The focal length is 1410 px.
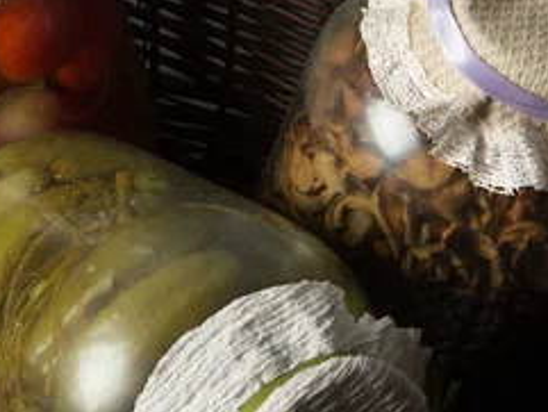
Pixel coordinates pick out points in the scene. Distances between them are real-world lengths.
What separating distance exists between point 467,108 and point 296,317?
106mm

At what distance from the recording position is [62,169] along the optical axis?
621 mm

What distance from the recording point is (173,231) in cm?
56

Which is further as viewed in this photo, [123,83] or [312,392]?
[123,83]

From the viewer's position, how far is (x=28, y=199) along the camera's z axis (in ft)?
1.99

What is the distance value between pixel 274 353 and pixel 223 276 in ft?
0.18

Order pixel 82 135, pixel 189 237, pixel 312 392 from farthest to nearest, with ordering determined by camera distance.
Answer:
pixel 82 135, pixel 189 237, pixel 312 392

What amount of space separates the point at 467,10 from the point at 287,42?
260 mm

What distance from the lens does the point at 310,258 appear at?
57 cm

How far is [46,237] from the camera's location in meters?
0.58

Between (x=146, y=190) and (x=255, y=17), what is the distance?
21cm

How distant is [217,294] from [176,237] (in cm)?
4

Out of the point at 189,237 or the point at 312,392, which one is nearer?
the point at 312,392

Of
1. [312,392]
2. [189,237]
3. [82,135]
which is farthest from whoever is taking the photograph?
[82,135]

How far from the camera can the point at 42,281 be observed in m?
0.56

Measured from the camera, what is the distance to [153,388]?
19.3 inches

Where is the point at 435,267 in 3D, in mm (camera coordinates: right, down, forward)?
(69, 26, 613)

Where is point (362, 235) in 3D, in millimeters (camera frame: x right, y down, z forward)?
(38, 13, 619)

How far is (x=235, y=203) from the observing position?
0.60 m

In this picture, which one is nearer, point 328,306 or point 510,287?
point 328,306

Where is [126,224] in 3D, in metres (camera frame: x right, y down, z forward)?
(-0.06, 0.01, 0.57)

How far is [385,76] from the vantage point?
21.9 inches
